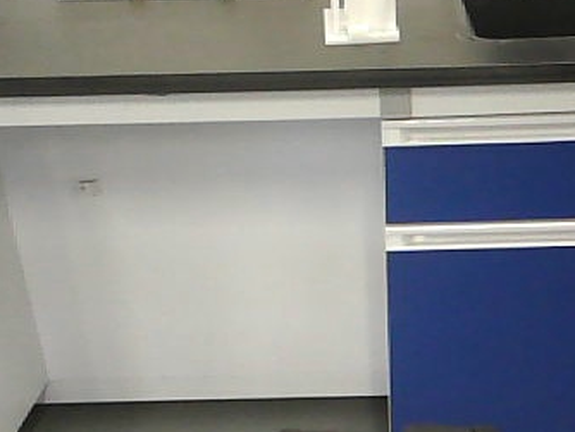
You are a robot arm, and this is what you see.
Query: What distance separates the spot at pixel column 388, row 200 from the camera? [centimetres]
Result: 110.6 cm
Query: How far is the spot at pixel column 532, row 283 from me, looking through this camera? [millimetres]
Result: 1123 mm
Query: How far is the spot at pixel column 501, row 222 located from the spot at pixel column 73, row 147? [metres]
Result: 0.766 m
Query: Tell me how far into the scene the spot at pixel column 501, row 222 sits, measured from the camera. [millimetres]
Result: 1099 mm
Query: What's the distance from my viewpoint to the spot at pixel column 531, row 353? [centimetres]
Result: 116.1 cm
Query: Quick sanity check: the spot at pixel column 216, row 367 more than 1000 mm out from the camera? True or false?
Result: True
